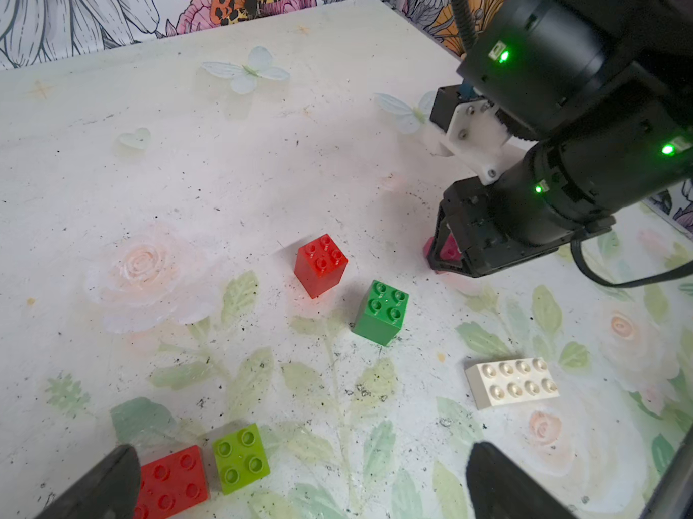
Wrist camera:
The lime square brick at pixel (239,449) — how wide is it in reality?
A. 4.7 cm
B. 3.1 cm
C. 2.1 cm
B
